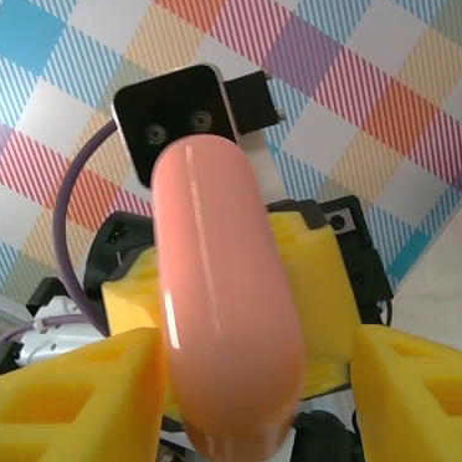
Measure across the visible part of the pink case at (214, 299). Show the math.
Physical size ≈ 1.9 cm
Endpoints: (163, 306), (289, 290)
Size in pixels = √((289 - 163)² + (306 - 290)²) = 127 px
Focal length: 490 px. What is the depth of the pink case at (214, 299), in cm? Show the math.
Distance from the camera = focal length × physical size / size in pixels = 490 × 1.9 / 127 = 7.3 cm
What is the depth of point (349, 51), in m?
0.697
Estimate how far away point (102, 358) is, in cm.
7.7
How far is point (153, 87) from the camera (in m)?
0.179
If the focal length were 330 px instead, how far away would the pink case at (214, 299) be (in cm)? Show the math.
Distance from the camera = focal length × physical size / size in pixels = 330 × 1.9 / 127 = 4.9 cm
